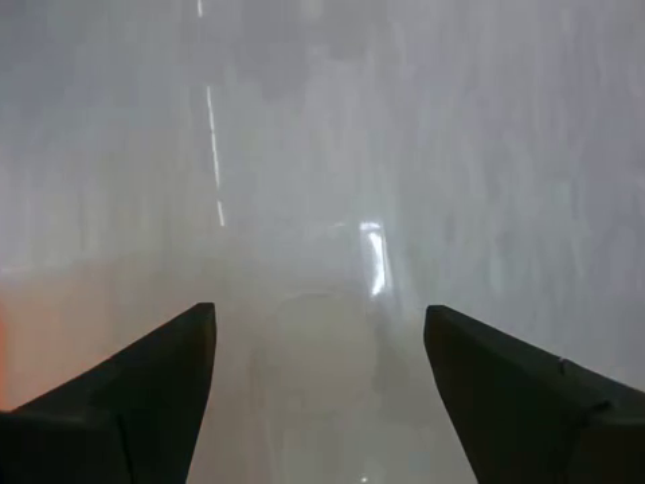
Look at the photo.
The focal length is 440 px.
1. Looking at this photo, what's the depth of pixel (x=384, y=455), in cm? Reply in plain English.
Close to 15.8 centimetres.
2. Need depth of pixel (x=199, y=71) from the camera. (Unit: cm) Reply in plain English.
The camera is 17.6 centimetres from pixel (x=199, y=71).
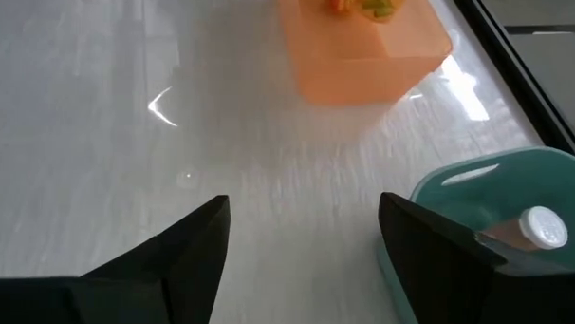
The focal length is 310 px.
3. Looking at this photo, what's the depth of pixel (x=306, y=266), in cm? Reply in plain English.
Close to 22.2 centimetres.
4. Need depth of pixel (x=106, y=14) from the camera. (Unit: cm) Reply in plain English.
The camera is 29.1 centimetres from pixel (x=106, y=14).
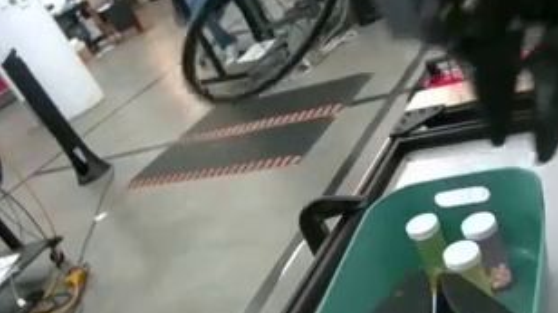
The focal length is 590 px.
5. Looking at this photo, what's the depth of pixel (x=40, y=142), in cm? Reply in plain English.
Close to 530.0 centimetres.
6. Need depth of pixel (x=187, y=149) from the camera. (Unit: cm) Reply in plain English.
The camera is 396.8 centimetres from pixel (x=187, y=149).
